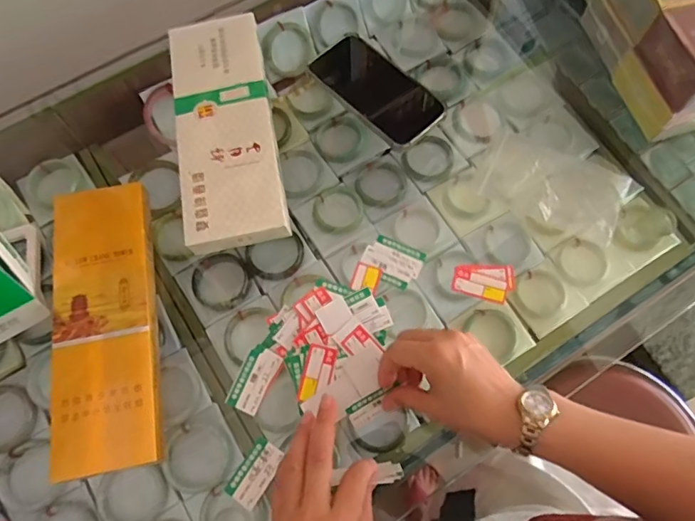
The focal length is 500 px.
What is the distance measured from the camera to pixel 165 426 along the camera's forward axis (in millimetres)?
545

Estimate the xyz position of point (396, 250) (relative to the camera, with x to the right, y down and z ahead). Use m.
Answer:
(0.050, -0.010, 0.515)

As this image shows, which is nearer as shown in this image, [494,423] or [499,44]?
[494,423]

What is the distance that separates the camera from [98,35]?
226.4 cm

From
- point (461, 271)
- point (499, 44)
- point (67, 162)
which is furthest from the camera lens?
point (499, 44)

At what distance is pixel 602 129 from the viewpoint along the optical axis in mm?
686

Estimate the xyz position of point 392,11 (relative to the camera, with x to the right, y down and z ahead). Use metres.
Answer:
(0.062, -0.348, 0.704)

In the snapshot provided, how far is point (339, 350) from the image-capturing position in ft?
1.531

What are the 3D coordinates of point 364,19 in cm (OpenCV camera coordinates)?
(2.3, -33.5, 70.2)

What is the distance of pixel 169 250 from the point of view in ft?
1.995

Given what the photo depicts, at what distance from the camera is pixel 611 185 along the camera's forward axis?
0.521 meters

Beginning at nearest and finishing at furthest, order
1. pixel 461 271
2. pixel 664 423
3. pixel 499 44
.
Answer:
pixel 461 271 < pixel 499 44 < pixel 664 423

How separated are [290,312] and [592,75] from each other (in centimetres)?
53.7

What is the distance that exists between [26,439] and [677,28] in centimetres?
79.4

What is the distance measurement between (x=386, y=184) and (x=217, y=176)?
0.227m

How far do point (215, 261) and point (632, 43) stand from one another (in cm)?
52.0

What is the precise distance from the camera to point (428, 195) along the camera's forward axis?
2.139 feet

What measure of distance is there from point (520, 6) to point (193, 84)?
0.490 meters

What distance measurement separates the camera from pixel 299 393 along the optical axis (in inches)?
18.01

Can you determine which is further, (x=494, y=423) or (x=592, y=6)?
(x=592, y=6)

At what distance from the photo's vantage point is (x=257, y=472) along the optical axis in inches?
17.44

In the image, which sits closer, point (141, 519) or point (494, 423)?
point (494, 423)

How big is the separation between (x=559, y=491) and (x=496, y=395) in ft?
0.497
